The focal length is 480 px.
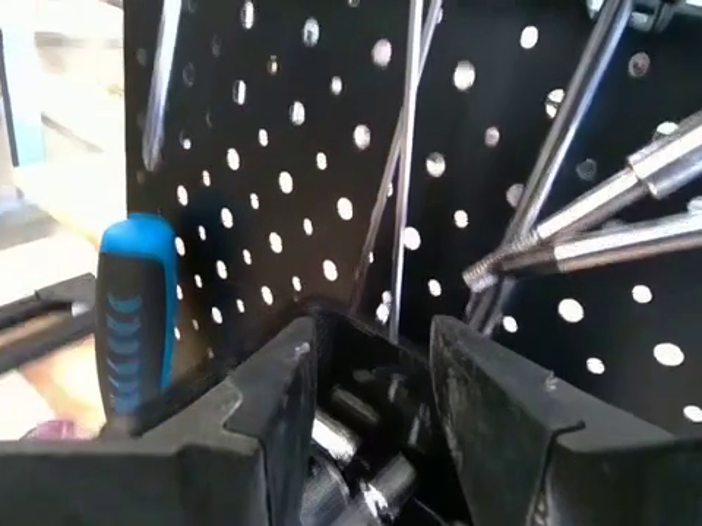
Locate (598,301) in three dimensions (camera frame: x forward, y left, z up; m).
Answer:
(0.133, -0.067, -0.011)

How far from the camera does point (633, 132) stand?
11.2 cm

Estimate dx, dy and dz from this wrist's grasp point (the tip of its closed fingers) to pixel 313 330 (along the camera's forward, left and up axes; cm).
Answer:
(-1.0, 1.3, 0.4)

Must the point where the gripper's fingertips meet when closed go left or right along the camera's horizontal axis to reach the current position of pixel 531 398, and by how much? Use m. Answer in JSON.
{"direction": "right", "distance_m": 0.021}

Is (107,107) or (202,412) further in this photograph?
(107,107)

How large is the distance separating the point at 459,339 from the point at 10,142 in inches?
86.45

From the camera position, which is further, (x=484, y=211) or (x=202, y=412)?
(x=484, y=211)

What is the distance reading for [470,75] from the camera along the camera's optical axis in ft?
0.409

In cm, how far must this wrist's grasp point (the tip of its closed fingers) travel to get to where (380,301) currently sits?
5.7

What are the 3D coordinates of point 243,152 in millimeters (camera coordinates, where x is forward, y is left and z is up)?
(174, 40, 41)

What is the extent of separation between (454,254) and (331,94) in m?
0.062

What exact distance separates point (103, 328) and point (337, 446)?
0.114 m

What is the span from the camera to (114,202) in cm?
70.1

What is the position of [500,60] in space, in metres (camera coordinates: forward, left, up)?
(0.120, -0.037, 0.050)

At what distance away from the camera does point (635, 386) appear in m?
0.136

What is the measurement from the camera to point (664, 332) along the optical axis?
12.8cm

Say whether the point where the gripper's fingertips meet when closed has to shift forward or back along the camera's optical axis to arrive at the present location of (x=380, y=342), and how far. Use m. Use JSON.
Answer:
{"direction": "forward", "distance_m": 0.045}

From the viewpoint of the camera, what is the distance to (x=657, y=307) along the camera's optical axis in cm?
12.6

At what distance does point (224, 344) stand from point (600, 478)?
0.619 ft

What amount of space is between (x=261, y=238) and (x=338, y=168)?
0.157 ft

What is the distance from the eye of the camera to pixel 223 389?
69 mm

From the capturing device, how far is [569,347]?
0.141 metres

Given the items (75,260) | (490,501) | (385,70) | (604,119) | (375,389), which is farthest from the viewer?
(75,260)

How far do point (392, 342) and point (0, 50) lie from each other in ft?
6.585

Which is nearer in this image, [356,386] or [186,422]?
[186,422]

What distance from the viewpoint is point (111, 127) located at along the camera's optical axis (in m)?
2.854

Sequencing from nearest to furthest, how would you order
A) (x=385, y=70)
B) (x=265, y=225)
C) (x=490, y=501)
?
1. (x=490, y=501)
2. (x=385, y=70)
3. (x=265, y=225)
